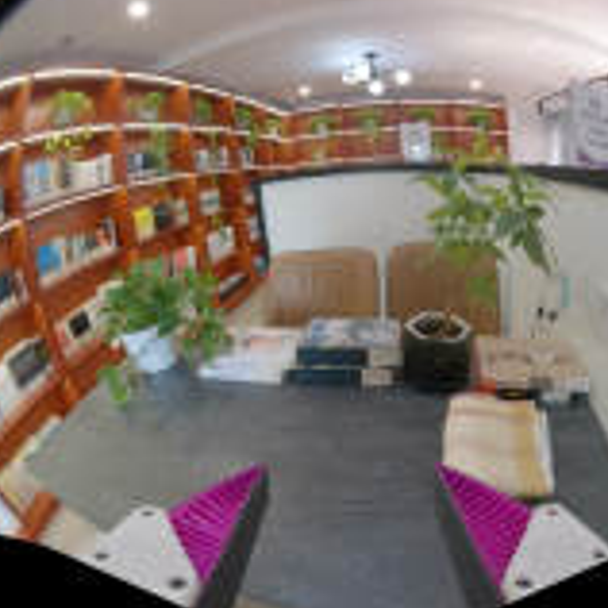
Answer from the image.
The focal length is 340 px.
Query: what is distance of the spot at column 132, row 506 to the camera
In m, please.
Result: 0.427 meters.
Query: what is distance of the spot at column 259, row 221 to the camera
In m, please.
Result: 1.810 meters.
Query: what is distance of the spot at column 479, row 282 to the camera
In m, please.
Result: 0.492 meters.
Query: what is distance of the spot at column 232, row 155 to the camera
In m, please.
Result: 3.369 meters.
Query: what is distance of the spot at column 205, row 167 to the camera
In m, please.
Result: 2.989 meters.
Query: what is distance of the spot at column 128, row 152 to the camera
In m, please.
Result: 2.064 meters.
